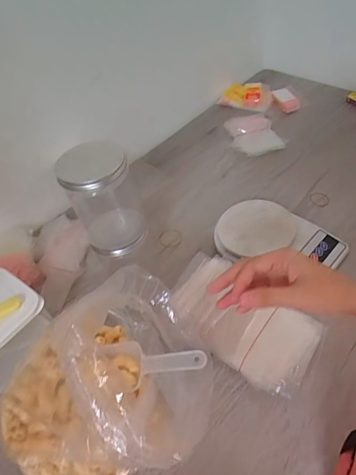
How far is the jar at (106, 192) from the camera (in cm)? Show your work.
Edges: (77, 144), (132, 250)
Actual size ≈ 17.1 cm
Size in the image = √((132 − 77)² + (250 − 144)²) = 119 px
Focal length ≈ 380 px
Distance from the camera = focal length × actual size ÷ size in the image = 380 × 17.1 ÷ 119 = 54.6 cm
